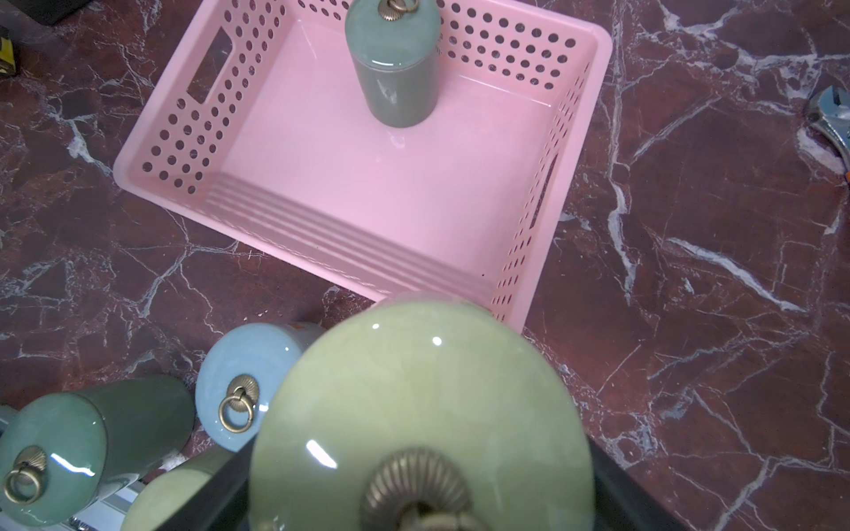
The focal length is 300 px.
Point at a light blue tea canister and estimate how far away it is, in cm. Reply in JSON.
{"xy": [246, 366], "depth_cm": 20.2}
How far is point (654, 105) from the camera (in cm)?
31.5
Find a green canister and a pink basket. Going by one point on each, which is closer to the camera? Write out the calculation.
Green canister: pixel (391, 28), depth ~ 23.6 cm
Pink basket: pixel (429, 205), depth ~ 30.7 cm
Depths: 23.6 < 30.7
Answer: green canister
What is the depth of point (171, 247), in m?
0.32
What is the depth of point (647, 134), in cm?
31.0
